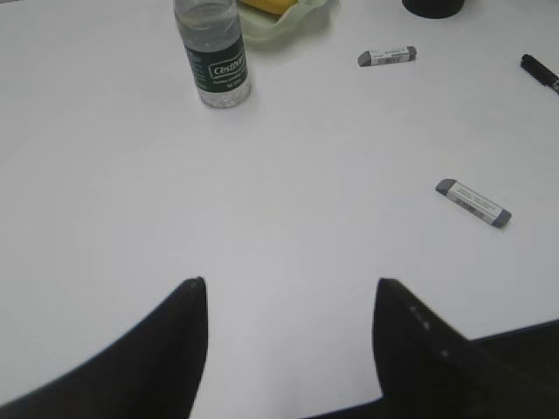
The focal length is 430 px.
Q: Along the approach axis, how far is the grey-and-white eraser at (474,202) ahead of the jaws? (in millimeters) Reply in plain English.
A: Measured along the approach axis, the fingertips are short of the grey-and-white eraser at (474,202) by 256 mm.
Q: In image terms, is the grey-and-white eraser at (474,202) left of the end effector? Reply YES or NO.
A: NO
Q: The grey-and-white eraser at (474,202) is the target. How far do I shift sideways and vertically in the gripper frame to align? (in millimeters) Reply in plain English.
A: Aligning the claw with the grey-and-white eraser at (474,202) in the tool frame takes 169 mm right and 73 mm down.
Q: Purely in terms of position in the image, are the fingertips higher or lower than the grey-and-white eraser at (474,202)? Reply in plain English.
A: The fingertips are lower in the image.
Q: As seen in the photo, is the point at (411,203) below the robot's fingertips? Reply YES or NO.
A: NO.
